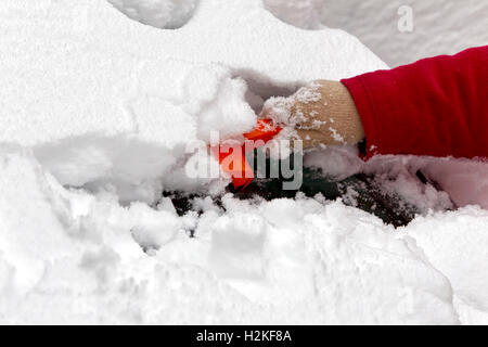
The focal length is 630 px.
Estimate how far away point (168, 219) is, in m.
0.686
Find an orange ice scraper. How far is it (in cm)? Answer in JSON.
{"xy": [240, 158], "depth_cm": 76.8}
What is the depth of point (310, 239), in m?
0.617
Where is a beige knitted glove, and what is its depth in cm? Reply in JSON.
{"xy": [322, 114], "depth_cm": 78.2}
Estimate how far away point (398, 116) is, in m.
0.782
